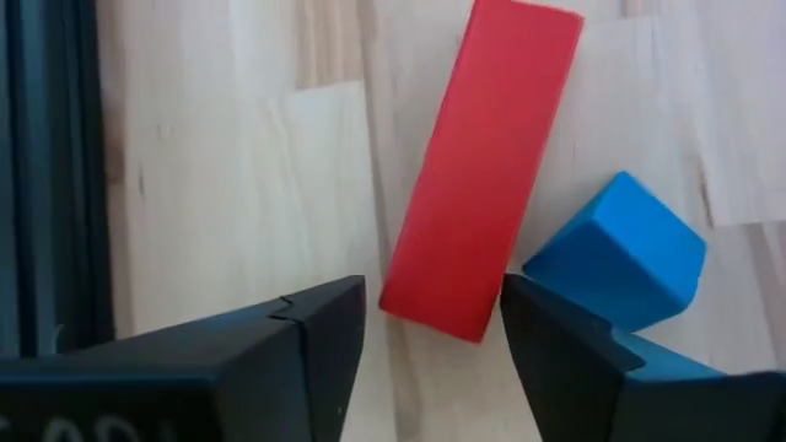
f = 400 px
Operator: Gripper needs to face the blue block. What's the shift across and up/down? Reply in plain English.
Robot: 1.7 inches to the right and 0.6 inches up, roughly.
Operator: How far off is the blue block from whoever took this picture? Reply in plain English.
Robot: Depth: 3.7 inches.
